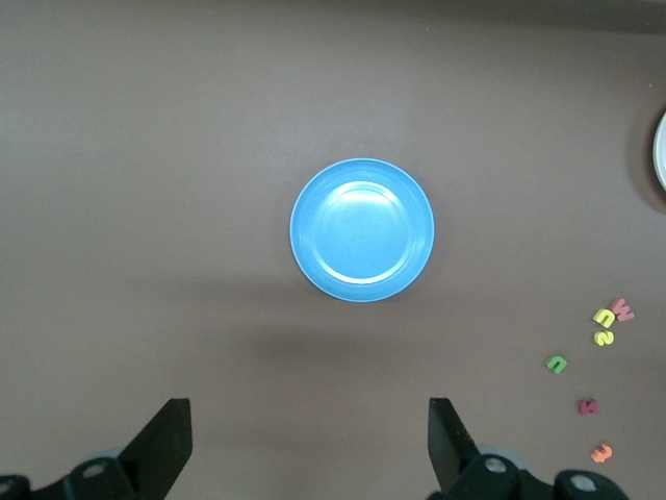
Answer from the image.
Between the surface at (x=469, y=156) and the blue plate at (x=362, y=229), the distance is 18.4 centimeters.
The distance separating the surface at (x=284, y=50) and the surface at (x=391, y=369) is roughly 47.9 centimeters.
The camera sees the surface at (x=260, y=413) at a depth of 60.5 centimeters.
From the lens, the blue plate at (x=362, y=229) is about 57.3 centimeters away.
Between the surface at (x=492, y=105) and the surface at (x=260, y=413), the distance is 56.0 centimeters.
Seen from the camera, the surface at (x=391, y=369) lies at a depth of 60.3 centimeters.
